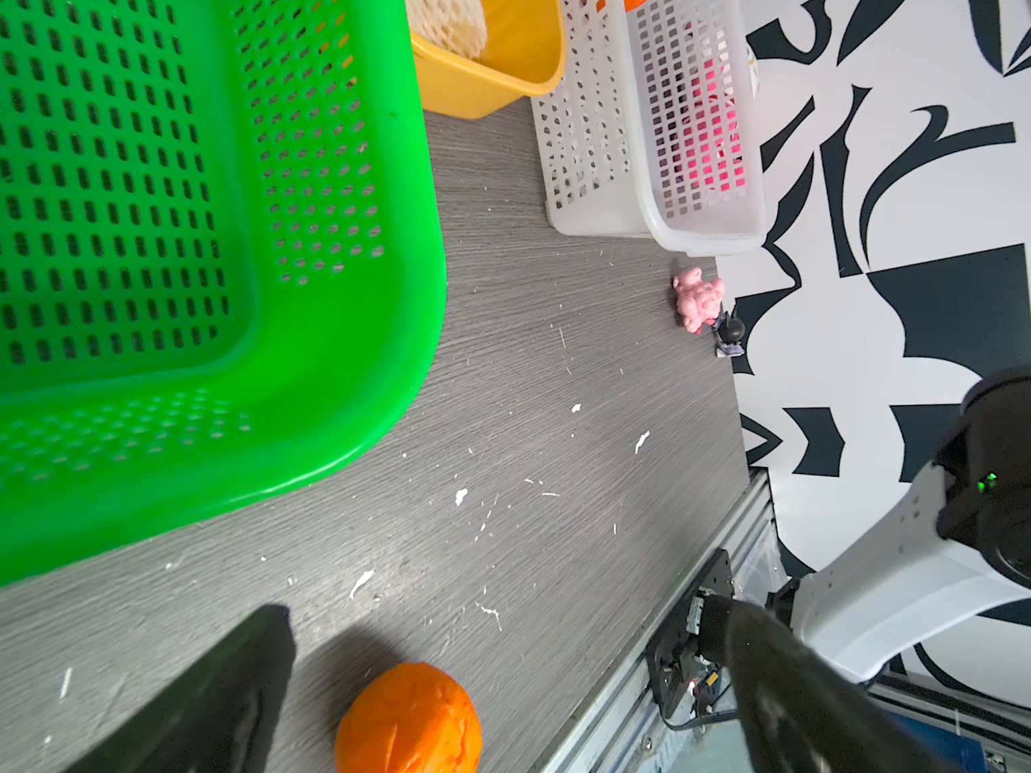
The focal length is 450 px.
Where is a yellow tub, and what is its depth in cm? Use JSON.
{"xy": [466, 87], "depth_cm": 25.5}
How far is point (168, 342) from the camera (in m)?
0.183
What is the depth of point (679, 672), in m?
0.438
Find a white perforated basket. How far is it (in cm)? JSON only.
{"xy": [658, 95], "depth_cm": 48.3}
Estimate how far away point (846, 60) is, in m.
0.554
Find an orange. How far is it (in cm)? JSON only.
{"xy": [407, 749], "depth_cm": 19.0}
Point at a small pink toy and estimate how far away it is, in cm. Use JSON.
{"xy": [699, 303], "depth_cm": 50.7}
